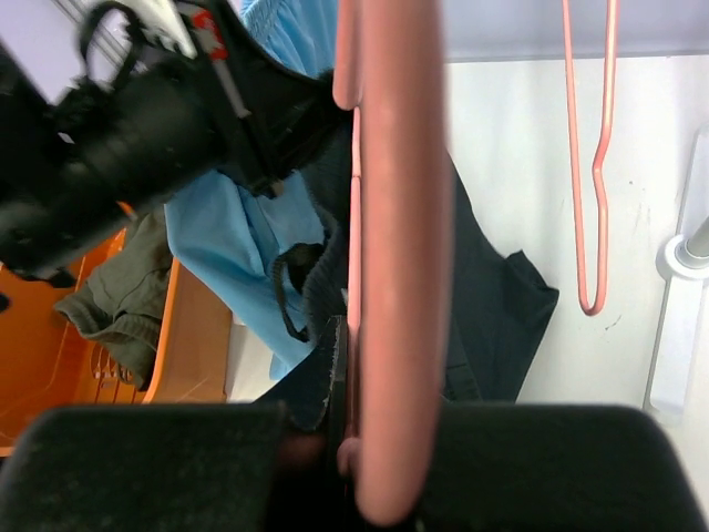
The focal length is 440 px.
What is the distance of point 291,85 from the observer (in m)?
0.239

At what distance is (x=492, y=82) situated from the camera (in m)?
0.665

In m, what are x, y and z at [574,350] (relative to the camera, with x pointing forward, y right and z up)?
(0.489, 0.244, -0.091)

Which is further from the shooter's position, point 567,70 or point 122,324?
point 567,70

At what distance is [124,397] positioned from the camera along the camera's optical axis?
598 millimetres

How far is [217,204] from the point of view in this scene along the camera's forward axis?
30.2 centimetres

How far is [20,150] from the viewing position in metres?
0.159

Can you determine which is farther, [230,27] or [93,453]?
[230,27]

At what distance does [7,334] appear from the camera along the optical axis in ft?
1.797

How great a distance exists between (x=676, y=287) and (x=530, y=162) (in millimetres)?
238

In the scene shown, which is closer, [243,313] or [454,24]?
[243,313]

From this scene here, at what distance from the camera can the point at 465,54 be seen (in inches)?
27.59

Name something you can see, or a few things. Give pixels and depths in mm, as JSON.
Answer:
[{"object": "navy cloth", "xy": [493, 294], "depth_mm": 520}]

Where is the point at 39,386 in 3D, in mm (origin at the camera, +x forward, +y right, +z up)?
(571, -426, -154)

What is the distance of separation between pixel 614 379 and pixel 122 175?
0.499m

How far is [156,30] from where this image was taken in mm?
188

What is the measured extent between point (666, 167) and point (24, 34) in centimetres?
103.5

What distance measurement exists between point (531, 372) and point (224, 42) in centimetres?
45.2
